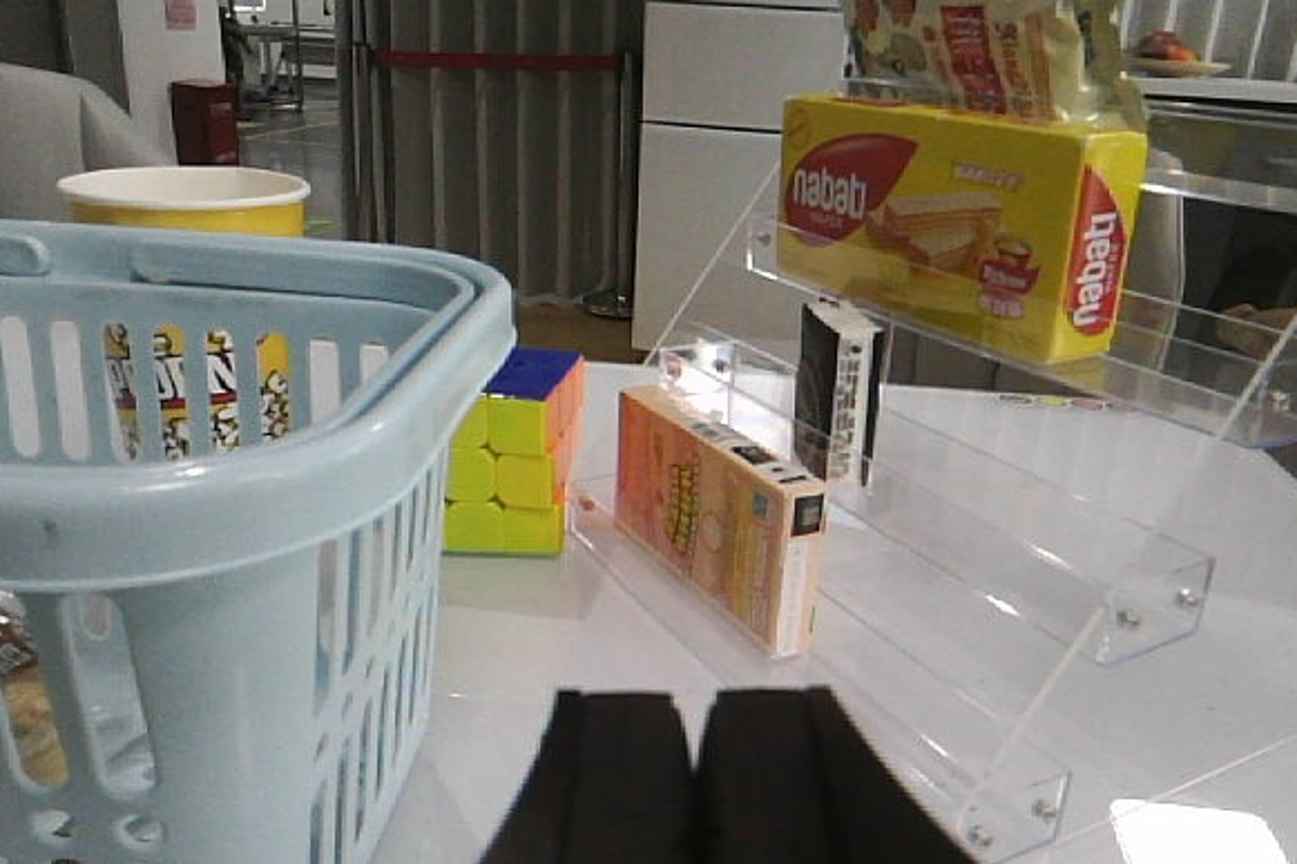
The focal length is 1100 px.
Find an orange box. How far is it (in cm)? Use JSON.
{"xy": [981, 226], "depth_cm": 46.9}
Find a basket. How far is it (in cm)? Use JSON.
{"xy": [202, 657], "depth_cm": 22.9}
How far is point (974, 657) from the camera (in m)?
0.520
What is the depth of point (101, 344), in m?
0.406
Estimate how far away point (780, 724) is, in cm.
10.3
